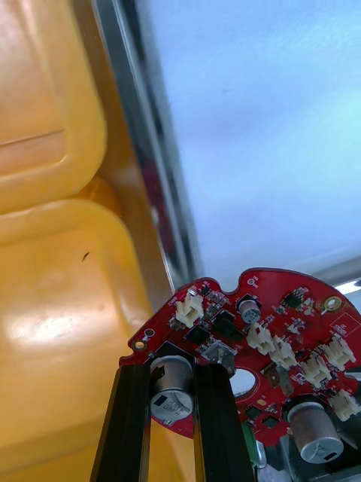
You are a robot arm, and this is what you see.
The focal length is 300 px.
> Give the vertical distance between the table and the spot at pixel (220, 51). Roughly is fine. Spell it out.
zero centimetres
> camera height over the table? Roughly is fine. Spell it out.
nineteen centimetres
